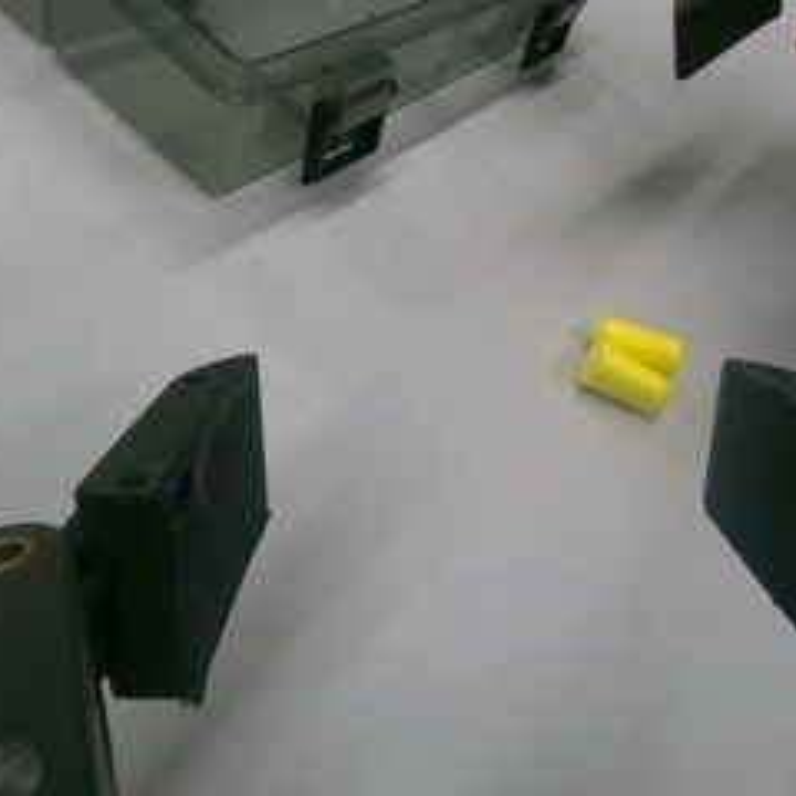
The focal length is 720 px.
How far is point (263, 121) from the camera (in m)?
0.170
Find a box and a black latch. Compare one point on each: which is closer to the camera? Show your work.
Box: pixel (257, 84), depth ≈ 15.5 cm
Black latch: pixel (353, 91), depth ≈ 17.8 cm
Compare the depths: 15.5 < 17.8
Closer to the camera: box
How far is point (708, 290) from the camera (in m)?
0.240
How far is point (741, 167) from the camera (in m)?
0.292
